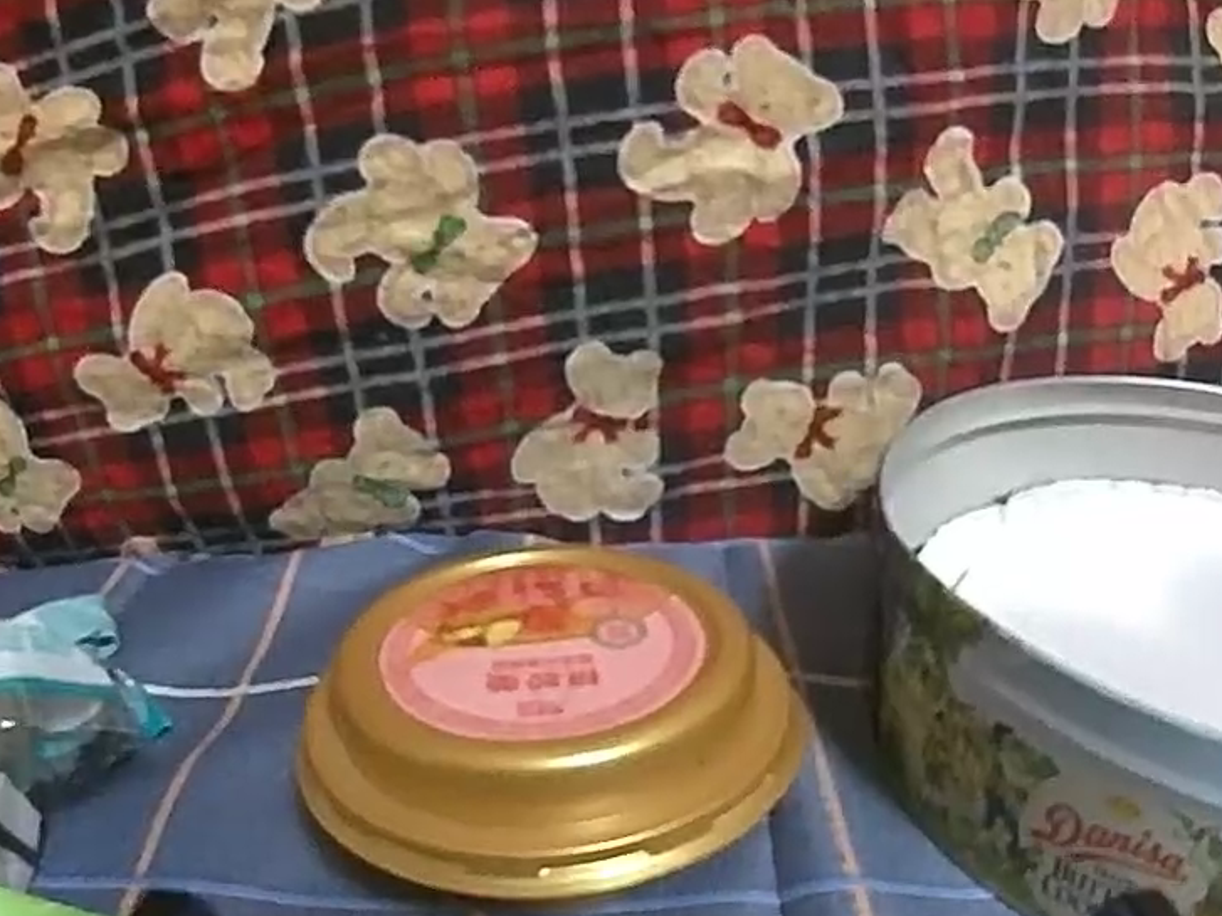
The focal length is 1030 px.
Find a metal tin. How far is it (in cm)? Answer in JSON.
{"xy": [563, 721], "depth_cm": 21.4}
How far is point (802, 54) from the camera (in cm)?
30.8
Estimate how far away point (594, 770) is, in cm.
20.3
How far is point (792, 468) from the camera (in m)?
0.401
